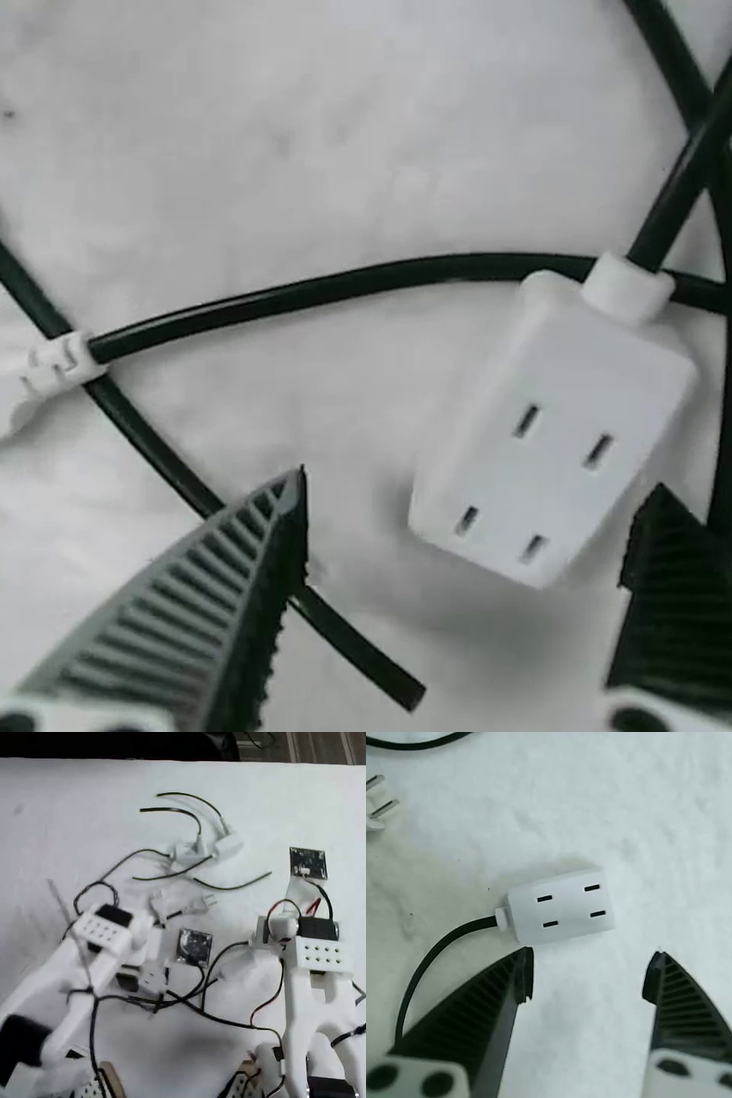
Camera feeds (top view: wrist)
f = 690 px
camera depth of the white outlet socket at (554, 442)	12.0 cm
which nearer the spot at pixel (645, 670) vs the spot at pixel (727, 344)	the spot at pixel (645, 670)
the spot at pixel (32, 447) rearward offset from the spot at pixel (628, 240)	3.8 cm
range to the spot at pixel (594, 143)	11.3 cm
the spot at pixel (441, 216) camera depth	12.2 cm
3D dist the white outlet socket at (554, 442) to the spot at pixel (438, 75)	6.5 cm
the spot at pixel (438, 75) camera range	11.4 cm
